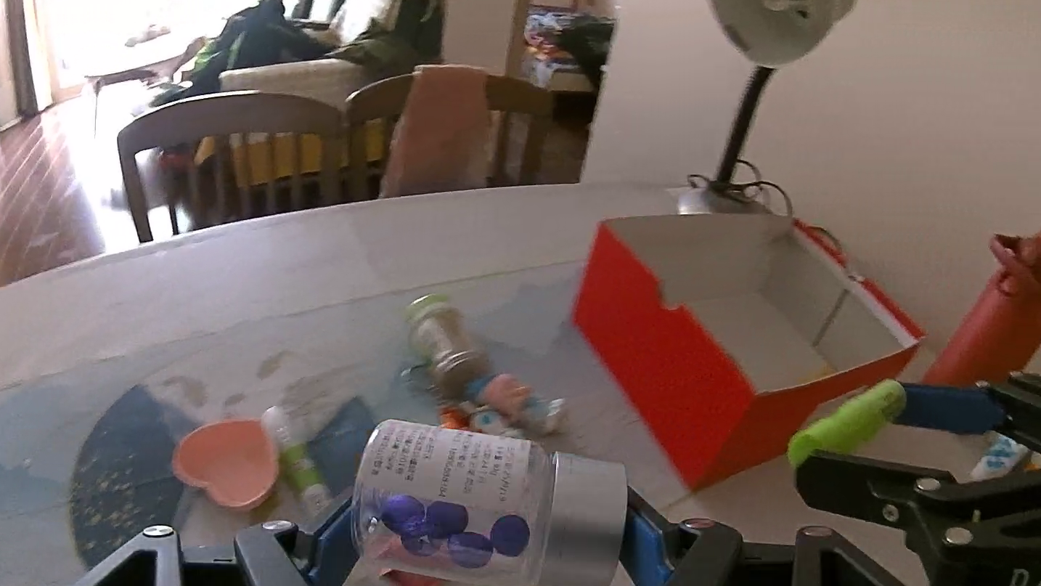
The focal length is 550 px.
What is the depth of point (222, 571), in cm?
8.9
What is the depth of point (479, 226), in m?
0.60
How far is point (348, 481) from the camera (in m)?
0.35
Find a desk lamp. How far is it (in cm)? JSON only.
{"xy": [774, 2], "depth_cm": 41.2}
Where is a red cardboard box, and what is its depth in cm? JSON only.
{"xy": [729, 324], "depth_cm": 54.3}
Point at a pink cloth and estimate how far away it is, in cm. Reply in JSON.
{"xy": [443, 127], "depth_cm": 100.8}
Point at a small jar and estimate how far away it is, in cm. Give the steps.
Position in the image: (443, 504)
Edge pixels: (354, 488), (622, 531)
Size in pixels = sqrt((622 - 354)^2 + (531 - 488)^2) = 271 px
Physical size ≈ 6.2 cm
Distance = focal length * physical size / size in pixels = 550 * 6.2 / 271 = 12.6 cm
